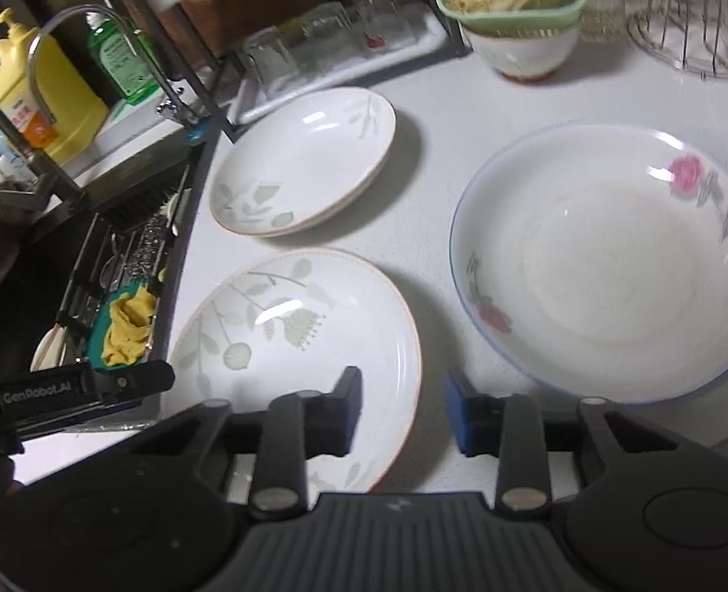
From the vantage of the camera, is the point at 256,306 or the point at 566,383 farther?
the point at 256,306

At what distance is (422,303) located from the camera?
0.274 metres

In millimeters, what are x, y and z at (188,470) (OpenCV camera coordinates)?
(-29, 29, 62)

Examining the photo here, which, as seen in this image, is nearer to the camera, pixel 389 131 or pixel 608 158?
pixel 608 158

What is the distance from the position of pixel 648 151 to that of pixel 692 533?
282 mm

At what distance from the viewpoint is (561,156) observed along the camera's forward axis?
0.262m

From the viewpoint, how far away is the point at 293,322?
0.294m

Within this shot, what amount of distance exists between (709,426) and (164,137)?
725 mm

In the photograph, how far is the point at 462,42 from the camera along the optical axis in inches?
15.36

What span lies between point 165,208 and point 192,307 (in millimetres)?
252

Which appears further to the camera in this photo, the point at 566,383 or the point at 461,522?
the point at 566,383

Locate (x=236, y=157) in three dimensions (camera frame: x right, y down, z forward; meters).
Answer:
(-0.130, -0.137, 0.398)

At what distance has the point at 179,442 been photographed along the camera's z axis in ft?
0.260

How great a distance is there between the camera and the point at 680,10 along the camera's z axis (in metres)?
0.311

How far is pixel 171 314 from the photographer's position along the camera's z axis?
36.2cm

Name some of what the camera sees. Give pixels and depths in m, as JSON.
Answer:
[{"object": "rose-print plate", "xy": [612, 265], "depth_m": 0.228}, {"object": "green strainer", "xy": [515, 7], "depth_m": 0.279}]

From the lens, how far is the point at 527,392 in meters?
0.218

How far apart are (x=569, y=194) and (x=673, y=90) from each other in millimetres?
188
